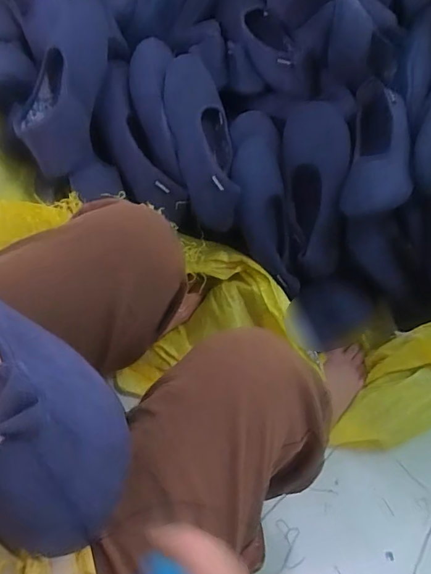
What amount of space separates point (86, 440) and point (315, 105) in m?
0.618

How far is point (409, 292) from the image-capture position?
0.765m

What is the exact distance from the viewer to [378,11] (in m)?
0.781

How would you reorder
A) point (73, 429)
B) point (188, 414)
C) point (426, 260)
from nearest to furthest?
point (73, 429)
point (188, 414)
point (426, 260)

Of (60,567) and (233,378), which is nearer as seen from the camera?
(60,567)

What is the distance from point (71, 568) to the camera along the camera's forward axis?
0.271 metres

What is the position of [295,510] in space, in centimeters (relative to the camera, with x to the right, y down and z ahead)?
(12.9, 36.1, 72.5)

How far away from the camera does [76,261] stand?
1.118ft

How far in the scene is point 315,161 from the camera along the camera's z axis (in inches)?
26.57

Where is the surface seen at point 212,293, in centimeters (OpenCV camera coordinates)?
(-0.6, 1.1, 75.1)

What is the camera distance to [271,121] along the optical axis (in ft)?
2.261

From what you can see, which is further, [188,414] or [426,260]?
[426,260]

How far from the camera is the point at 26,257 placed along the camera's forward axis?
351mm

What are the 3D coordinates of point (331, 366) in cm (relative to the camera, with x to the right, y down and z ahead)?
(19.6, 13.5, 76.0)

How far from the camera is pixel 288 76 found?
72.8 centimetres

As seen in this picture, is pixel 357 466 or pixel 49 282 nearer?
pixel 49 282

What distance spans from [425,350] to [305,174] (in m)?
0.325

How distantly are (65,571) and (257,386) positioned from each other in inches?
6.60

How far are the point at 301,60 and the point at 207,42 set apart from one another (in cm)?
15.5

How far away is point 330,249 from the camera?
683 mm

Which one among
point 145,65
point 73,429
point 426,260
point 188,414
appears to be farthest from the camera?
point 426,260

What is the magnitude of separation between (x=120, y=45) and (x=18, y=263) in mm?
457

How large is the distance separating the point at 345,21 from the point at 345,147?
0.560 feet
